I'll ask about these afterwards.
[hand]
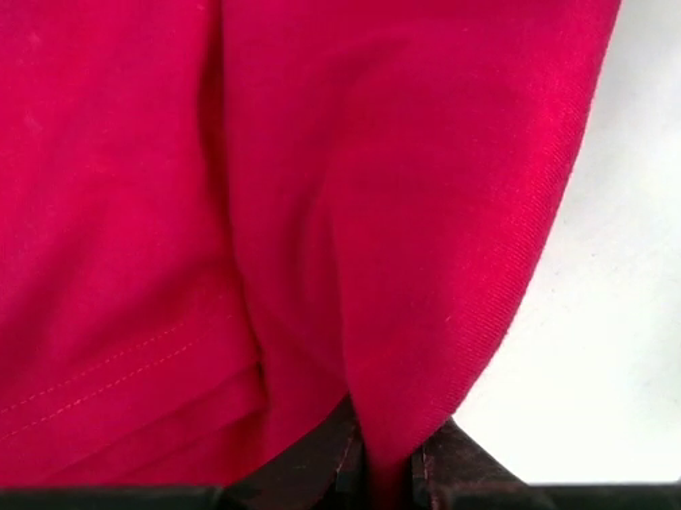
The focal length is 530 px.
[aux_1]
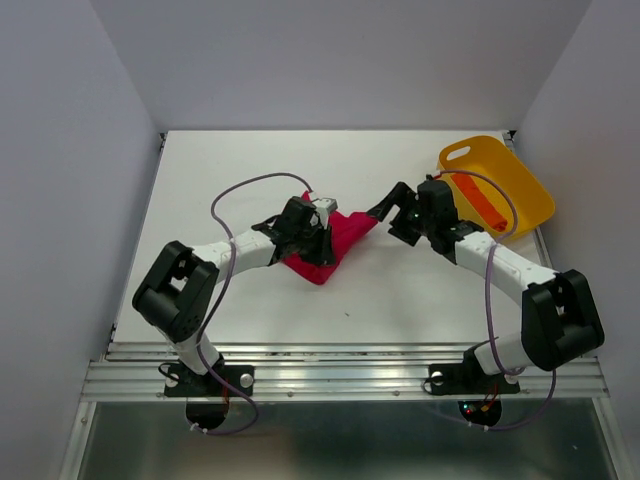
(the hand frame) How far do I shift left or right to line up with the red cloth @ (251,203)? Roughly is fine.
Left by 38 mm

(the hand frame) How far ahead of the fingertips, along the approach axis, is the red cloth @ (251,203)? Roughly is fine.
Roughly 33 mm

